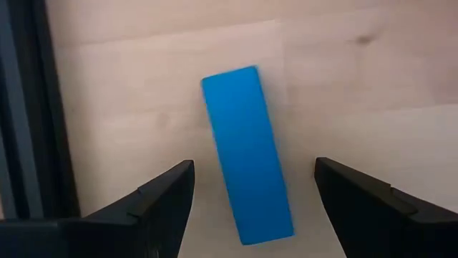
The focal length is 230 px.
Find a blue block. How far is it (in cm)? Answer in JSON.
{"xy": [247, 153], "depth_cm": 9.6}
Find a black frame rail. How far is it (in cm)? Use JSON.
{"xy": [32, 107], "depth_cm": 10.1}
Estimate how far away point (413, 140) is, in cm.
10.7
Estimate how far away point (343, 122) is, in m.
0.11
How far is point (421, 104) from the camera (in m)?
0.10
